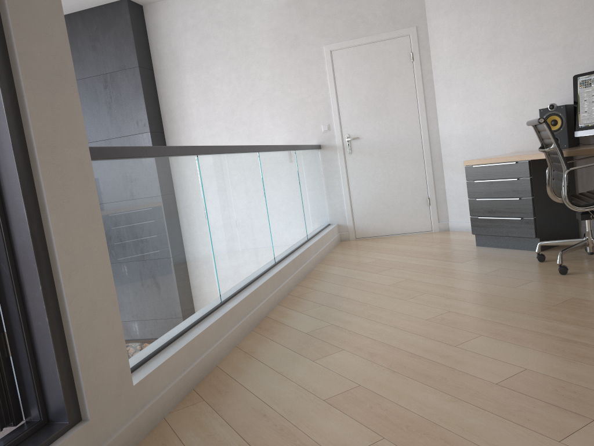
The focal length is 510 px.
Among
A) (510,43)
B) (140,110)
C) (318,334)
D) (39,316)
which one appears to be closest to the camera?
(39,316)

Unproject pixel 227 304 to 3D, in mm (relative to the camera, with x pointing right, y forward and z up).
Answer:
(-398, 2925, -460)

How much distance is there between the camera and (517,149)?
4.58 metres

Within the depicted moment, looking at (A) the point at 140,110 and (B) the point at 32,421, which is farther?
(A) the point at 140,110

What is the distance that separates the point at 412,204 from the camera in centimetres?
553

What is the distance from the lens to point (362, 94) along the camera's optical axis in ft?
18.0

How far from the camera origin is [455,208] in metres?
5.35

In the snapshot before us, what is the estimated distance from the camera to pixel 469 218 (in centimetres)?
520

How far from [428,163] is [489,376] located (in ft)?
12.0

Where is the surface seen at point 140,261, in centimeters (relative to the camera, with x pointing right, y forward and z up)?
(-67, 221, -17)

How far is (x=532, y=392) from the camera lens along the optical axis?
184cm

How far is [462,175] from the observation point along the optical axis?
5.19 metres

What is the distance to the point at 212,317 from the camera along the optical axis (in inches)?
106

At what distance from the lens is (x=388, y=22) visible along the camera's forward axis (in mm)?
5324

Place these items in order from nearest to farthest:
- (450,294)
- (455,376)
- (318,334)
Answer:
(455,376) → (318,334) → (450,294)

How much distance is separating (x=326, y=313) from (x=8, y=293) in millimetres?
1909

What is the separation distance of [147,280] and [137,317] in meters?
0.17

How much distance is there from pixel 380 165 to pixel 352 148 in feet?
1.15

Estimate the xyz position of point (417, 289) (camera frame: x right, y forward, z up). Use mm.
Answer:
(793, 3387, -437)

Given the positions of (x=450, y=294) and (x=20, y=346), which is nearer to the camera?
(x=20, y=346)

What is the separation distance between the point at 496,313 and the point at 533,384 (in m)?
0.84

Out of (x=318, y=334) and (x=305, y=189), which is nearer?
(x=318, y=334)

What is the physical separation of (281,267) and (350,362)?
1.49 m
